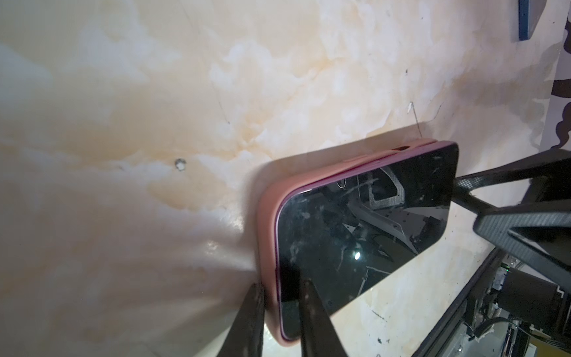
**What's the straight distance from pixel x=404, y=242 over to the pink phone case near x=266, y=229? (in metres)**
approx. 0.098 metres

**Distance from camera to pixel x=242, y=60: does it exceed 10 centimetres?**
no

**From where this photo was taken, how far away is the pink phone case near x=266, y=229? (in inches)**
approx. 3.3 inches

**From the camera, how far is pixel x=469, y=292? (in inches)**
approx. 12.5 inches

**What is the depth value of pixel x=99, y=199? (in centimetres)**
approx. 6.0 centimetres

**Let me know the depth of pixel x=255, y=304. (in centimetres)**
approx. 7.9 centimetres

